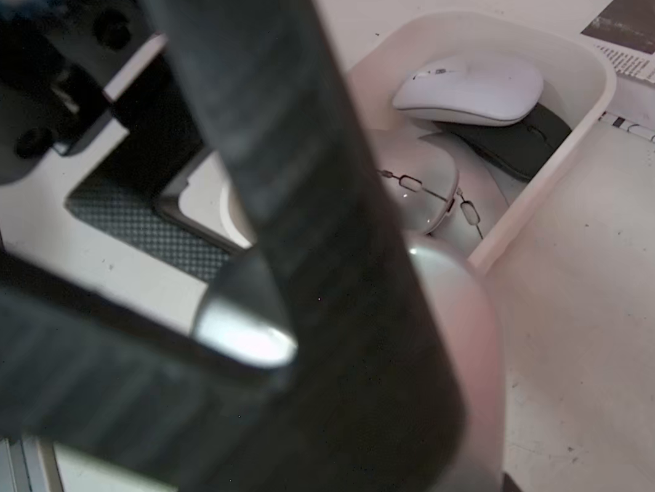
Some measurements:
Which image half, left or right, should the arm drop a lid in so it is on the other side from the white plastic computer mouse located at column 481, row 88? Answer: left
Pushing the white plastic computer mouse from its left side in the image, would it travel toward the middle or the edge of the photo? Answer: the edge
